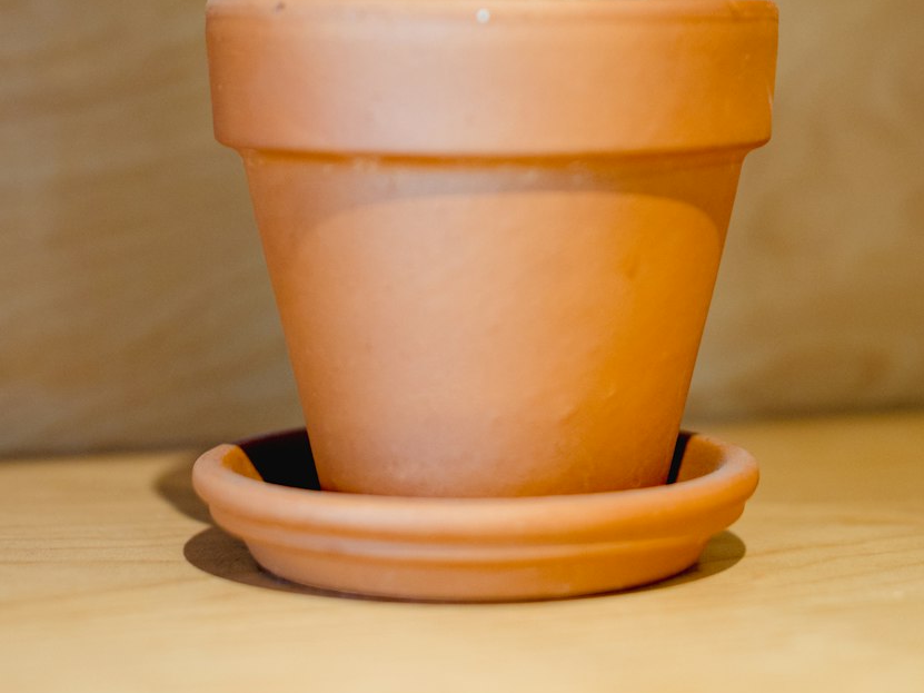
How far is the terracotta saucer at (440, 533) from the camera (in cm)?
70.0
